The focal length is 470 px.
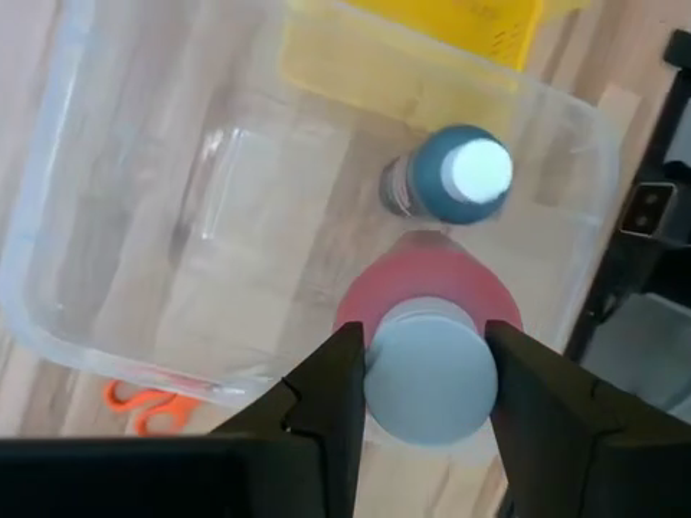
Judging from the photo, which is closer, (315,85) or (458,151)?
(458,151)

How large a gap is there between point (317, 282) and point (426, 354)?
11.03 inches

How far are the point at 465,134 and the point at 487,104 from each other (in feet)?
0.561

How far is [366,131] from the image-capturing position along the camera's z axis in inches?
14.04

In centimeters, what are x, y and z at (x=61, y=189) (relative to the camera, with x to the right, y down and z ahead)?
(-20.3, -5.0, 35.1)

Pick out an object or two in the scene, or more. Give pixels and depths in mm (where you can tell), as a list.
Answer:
- red paint bottle (425, 294)
- pale cap (425, 377): 92 mm
- dark blue paint bottle (454, 171): 200 mm

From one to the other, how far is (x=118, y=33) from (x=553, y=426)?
380 millimetres

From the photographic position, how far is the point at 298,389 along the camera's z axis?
71mm

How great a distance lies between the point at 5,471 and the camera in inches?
1.46

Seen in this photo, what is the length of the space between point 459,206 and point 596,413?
0.497 feet

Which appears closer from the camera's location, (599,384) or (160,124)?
(599,384)

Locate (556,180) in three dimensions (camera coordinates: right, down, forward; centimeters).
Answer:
(17.3, -6.4, 36.8)

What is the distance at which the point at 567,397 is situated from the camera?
0.066 metres

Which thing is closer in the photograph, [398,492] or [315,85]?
[315,85]

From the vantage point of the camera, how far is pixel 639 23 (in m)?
0.355

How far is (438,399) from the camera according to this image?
0.092 metres

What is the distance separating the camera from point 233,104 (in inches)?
13.78

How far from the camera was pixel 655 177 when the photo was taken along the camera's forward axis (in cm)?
37.0
